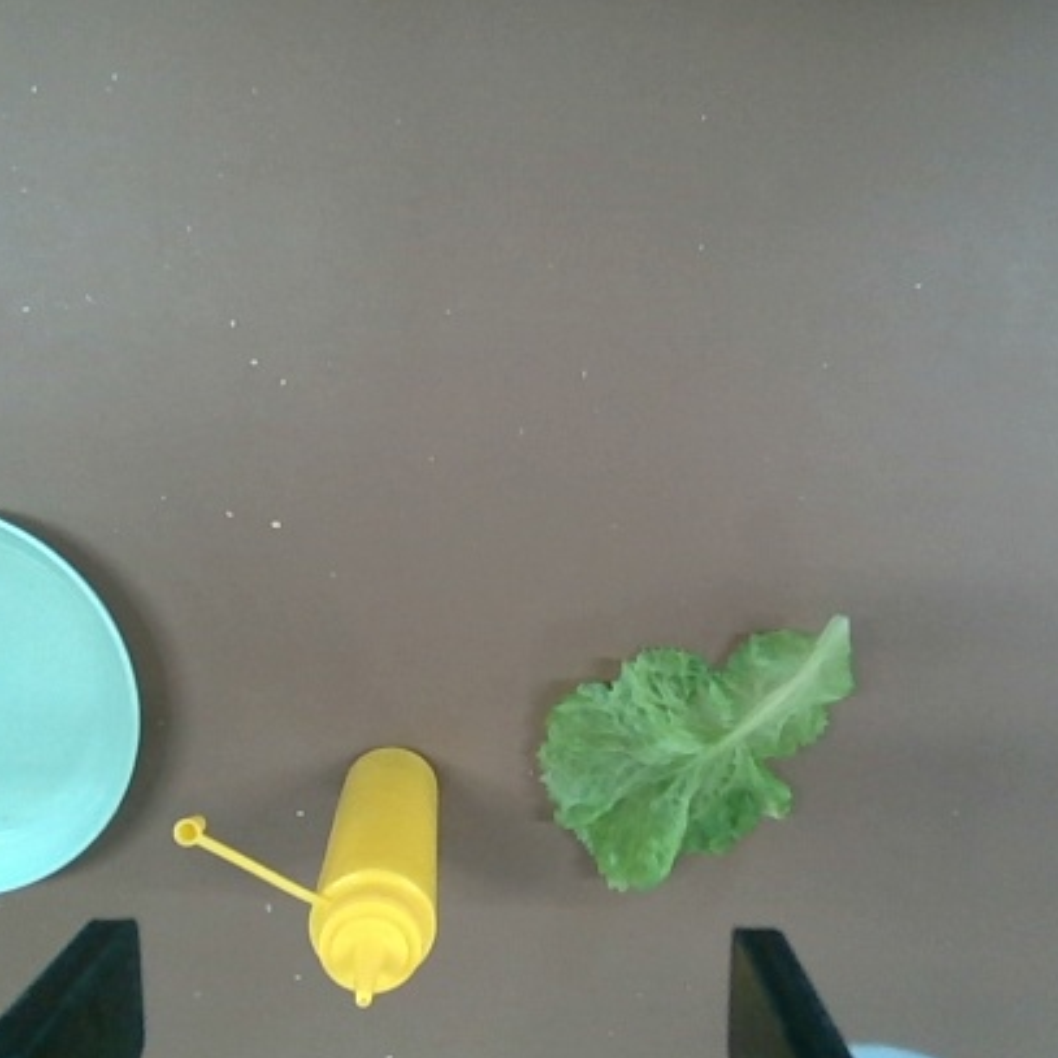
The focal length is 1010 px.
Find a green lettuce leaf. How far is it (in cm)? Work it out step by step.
Location: (656, 755)
Edge pixels: (554, 814), (852, 670)
Span in the image = √((852 - 554)² + (814 - 670)²) = 331 px
Real span ≈ 16.0 cm
Depth = focal length × real span / span in the image = 1010 × 16.0 / 331 = 48.8 cm
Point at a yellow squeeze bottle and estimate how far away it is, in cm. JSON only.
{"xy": [375, 903], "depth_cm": 36.6}
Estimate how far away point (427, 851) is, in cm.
41.8
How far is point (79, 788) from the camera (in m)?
0.50
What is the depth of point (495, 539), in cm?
48.8
